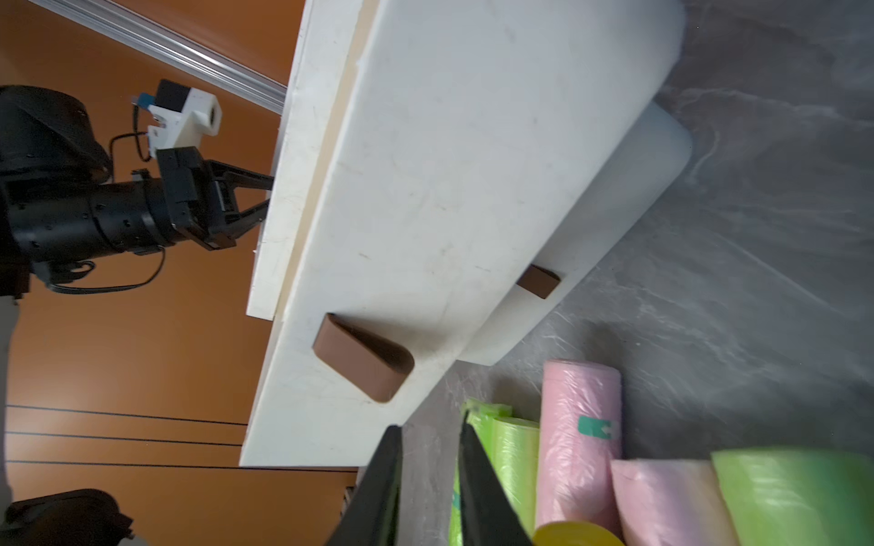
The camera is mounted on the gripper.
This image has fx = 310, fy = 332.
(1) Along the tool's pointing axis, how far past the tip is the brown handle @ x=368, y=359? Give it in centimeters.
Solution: 2.4 cm
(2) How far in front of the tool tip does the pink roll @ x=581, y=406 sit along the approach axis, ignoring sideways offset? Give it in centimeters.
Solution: 7.5 cm
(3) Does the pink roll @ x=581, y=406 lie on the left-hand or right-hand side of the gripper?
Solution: right
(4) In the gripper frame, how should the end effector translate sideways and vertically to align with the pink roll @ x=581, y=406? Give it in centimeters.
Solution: right: 9.5 cm / down: 7.2 cm
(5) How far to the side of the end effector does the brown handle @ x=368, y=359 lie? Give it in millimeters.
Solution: left: 23 mm
